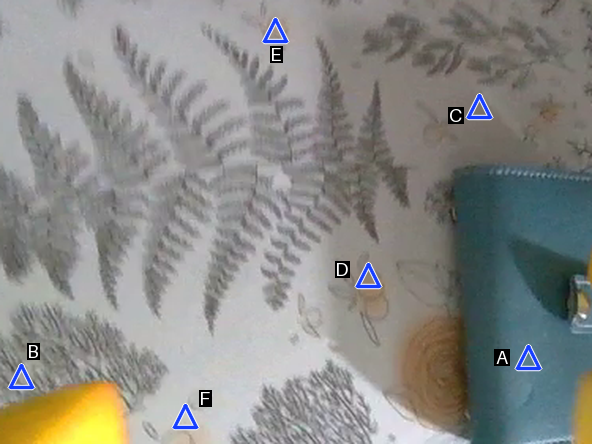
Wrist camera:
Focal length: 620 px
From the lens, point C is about 252mm away.
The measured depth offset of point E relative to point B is 43mm.
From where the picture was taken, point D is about 223mm away.
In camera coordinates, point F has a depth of 194mm.
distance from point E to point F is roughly 135mm
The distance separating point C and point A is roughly 103mm.
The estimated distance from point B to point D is 114mm.
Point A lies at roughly 220mm from the camera.
